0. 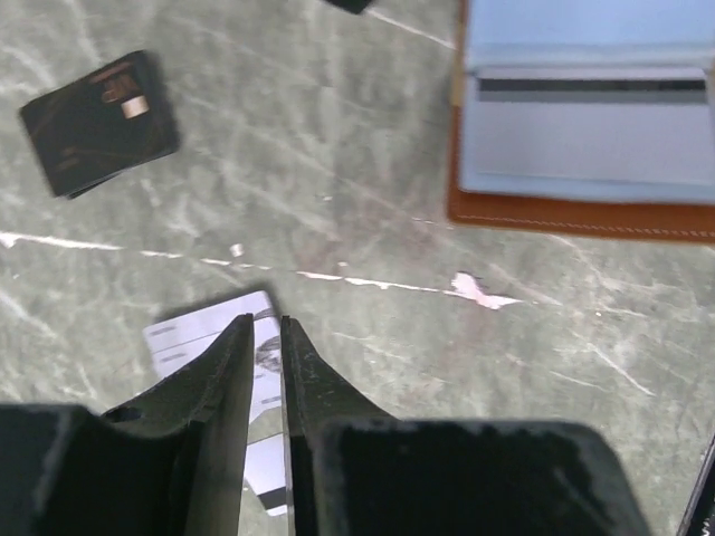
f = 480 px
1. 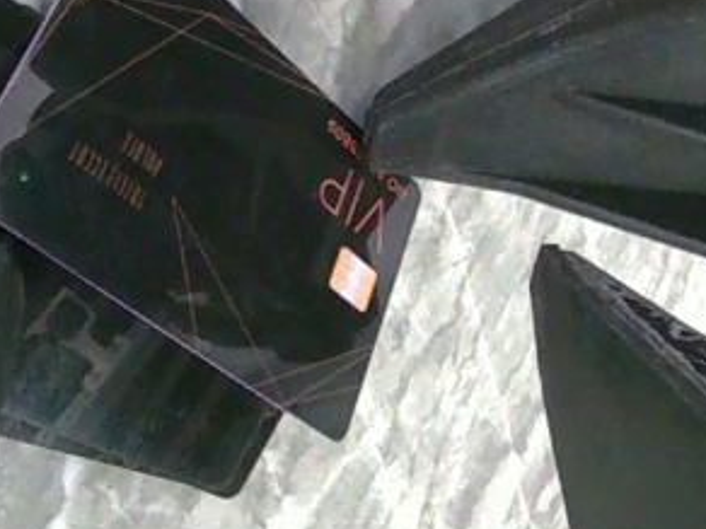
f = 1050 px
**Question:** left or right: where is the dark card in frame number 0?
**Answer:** Left

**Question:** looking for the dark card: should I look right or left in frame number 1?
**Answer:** Left

